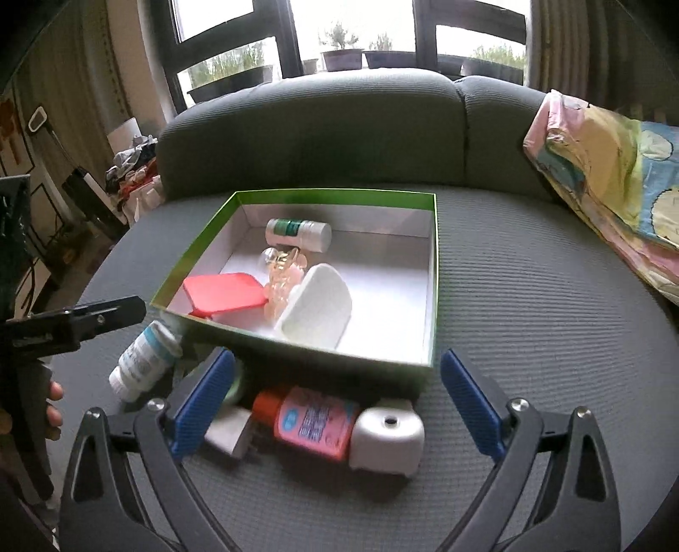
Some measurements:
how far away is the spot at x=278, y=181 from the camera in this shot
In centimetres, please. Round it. about 52 cm
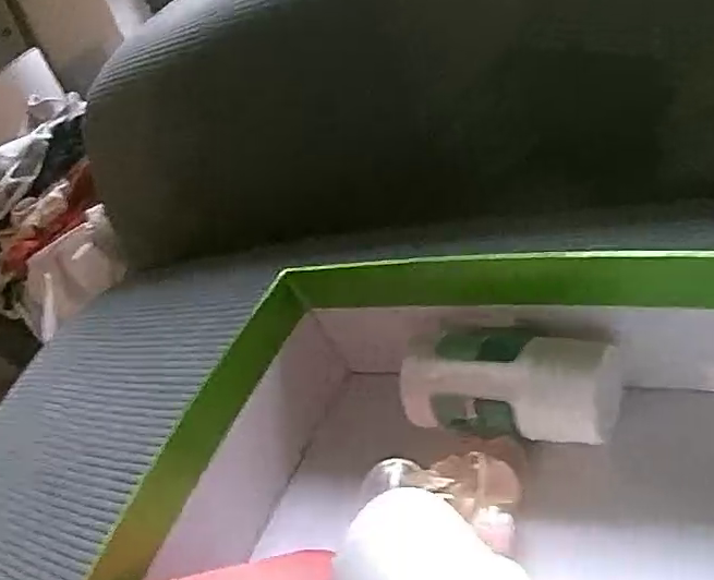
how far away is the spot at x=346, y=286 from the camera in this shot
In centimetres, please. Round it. about 29 cm
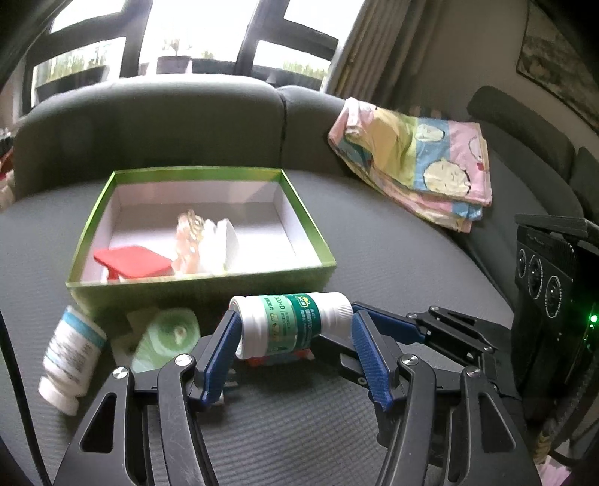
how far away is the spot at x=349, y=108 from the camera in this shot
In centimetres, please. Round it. about 57 cm
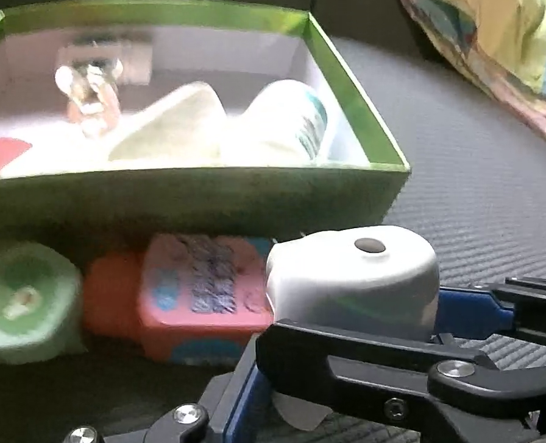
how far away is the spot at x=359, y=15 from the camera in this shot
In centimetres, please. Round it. about 49 cm
